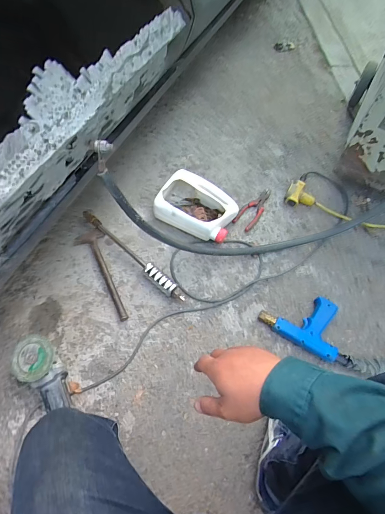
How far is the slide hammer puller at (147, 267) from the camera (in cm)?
88.2
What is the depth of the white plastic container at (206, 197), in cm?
93.2
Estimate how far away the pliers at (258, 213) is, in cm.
97.5
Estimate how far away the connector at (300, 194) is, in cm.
98.8
